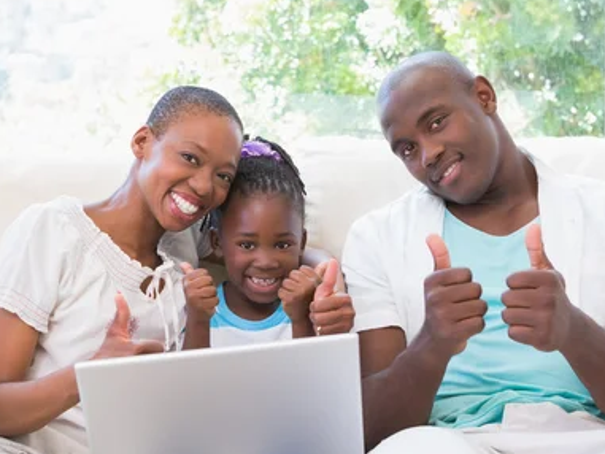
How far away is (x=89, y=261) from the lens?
72.6 inches

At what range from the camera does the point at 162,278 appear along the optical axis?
1896 mm

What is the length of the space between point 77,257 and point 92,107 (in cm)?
108

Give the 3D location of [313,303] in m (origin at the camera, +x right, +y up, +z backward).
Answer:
(0.02, -0.11, -1.76)

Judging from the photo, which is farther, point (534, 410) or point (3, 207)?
point (3, 207)

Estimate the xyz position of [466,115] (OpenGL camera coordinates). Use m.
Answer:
(0.25, 0.17, -1.88)

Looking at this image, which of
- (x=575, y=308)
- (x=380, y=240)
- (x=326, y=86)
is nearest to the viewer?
(x=575, y=308)

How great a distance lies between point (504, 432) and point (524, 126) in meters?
1.26

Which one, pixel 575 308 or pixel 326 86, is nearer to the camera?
pixel 575 308

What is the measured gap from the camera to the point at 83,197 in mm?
2059

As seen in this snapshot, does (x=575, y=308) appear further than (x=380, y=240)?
No

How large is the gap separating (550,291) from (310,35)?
4.52 feet

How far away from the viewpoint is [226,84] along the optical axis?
2.83 meters

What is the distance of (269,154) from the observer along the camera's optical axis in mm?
1987

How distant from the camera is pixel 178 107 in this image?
1895 millimetres

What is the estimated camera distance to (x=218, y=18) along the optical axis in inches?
111

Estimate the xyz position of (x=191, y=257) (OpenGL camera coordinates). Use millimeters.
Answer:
(-179, -50, -1993)

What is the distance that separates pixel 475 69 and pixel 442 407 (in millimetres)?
1183

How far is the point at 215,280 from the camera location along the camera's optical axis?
2.02 meters

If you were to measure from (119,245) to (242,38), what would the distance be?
1.05m

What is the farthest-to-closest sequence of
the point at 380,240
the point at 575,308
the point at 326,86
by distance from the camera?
the point at 326,86
the point at 380,240
the point at 575,308

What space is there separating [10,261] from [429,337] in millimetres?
625

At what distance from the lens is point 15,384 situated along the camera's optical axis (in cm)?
173
